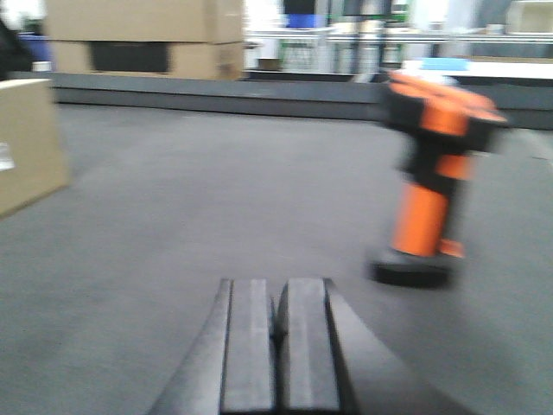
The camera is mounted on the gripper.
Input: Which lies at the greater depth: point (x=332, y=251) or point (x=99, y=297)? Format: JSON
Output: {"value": "point (x=332, y=251)"}
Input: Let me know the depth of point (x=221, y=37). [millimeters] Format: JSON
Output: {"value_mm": 1123}
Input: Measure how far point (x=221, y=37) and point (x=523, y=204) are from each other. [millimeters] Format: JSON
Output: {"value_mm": 835}
